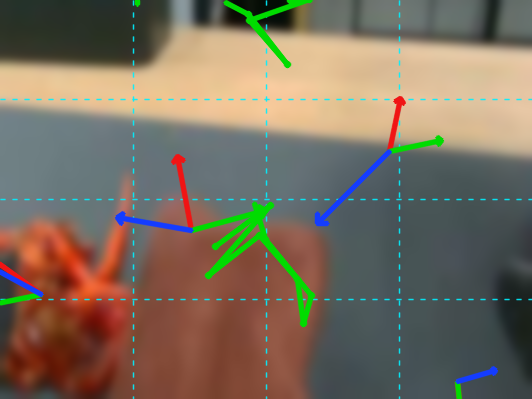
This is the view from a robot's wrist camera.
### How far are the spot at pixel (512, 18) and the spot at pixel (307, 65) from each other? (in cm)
224.9 cm.

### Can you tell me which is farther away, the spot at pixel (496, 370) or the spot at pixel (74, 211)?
The spot at pixel (74, 211).

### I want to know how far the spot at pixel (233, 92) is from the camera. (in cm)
55.3 cm.

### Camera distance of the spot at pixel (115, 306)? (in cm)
26.2 cm.

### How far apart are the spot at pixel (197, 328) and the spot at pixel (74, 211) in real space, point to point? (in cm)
22.2 cm.

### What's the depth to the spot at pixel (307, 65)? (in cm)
62.1 cm.

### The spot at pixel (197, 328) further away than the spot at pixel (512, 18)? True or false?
False.

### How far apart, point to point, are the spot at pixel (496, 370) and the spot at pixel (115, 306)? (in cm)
17.4 cm.

